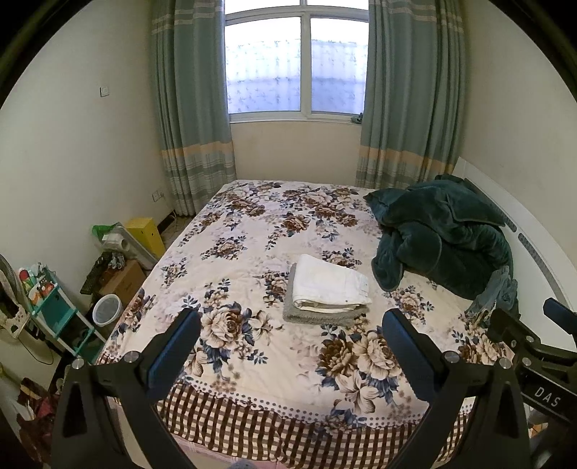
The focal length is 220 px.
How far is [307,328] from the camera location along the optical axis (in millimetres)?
752

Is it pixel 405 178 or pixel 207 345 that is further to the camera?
pixel 405 178

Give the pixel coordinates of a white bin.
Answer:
(107, 310)

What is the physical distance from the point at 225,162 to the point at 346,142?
3.614 feet

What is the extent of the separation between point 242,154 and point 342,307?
168.8 cm

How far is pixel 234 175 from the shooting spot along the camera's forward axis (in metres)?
1.982

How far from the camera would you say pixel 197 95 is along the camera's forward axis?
1.423 meters

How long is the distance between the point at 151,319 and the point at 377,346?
2.976 ft

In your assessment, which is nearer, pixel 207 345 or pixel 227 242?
pixel 207 345

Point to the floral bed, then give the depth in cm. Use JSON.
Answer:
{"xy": [252, 231], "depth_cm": 122.3}

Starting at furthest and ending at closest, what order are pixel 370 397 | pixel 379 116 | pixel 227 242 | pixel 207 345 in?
pixel 379 116
pixel 227 242
pixel 207 345
pixel 370 397

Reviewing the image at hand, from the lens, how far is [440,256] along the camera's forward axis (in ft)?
2.735

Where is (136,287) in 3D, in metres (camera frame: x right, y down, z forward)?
(-1.191, 0.339, 1.345)

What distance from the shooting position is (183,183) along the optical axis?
1976 millimetres

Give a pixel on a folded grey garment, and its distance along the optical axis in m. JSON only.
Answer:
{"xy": [317, 314], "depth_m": 0.743}

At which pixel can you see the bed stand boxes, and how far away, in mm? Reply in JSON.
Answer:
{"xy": [124, 278], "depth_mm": 1231}

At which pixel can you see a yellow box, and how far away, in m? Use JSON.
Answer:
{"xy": [145, 235], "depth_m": 1.520}

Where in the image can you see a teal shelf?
(53, 310)

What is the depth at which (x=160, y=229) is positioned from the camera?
203.1 cm

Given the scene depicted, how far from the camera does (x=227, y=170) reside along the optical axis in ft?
6.290

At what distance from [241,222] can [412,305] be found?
1.039m

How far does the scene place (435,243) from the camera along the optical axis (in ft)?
2.739

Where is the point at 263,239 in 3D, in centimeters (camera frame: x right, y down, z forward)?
(-14.9, -2.4, 116.3)
